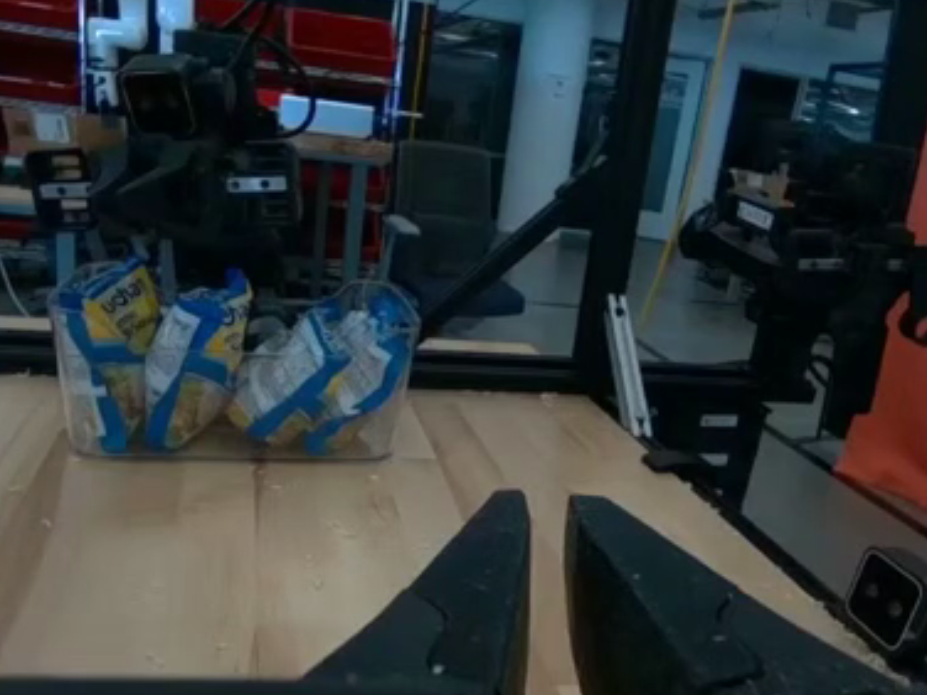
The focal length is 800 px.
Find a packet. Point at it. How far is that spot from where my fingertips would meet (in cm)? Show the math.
Where the fingertips would meet: pixel (560, 534), depth ≈ 11.0 cm
Packet: pixel (198, 346), depth ≈ 53.1 cm
Forward = object depth - fingertip depth = 53.1 - 11.0 = 42.1 cm
Right of the fingertips ≈ -20.2 cm
Down from the fingertips ≈ -5.2 cm
Total distance = √(forward² + right² + down²) = √(42.1² + (-20.2)² + (-5.2)²) = 47.0 cm
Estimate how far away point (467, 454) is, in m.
0.648
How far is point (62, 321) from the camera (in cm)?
54.3
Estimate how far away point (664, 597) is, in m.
0.074
